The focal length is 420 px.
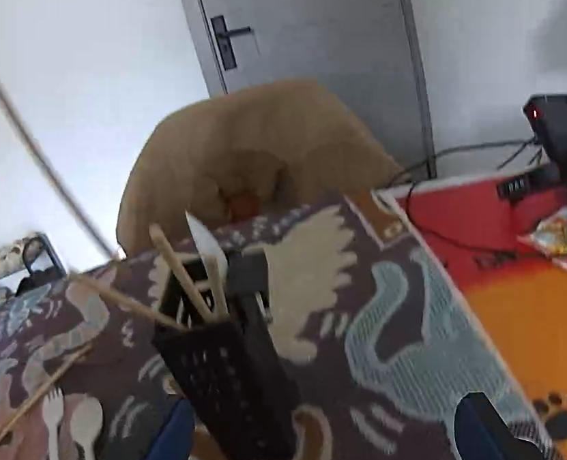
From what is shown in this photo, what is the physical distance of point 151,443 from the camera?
0.277 ft

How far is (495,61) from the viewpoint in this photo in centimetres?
101.9

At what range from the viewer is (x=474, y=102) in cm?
124.6

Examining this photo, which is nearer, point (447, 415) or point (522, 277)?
point (447, 415)

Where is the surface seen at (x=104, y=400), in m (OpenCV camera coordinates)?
(-0.170, 0.152, 0.344)

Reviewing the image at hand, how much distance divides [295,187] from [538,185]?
41.8cm

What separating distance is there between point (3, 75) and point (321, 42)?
1429mm

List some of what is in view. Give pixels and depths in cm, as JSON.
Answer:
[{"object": "black utensil holder", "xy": [235, 374], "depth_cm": 21.3}, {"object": "white fork", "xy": [52, 428], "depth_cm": 31.6}]

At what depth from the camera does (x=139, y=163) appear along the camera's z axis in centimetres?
81.0

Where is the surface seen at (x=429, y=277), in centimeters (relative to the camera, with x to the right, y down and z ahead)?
(13.4, 4.2, 36.8)

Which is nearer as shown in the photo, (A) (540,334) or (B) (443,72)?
(A) (540,334)

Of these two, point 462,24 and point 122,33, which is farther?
point 122,33

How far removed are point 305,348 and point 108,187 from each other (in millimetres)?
1726

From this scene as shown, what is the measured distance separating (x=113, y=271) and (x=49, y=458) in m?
0.32

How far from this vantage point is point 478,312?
1.065 feet

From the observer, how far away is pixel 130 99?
65.32 inches

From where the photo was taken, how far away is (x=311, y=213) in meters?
0.56

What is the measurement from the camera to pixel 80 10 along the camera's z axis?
1.46 meters
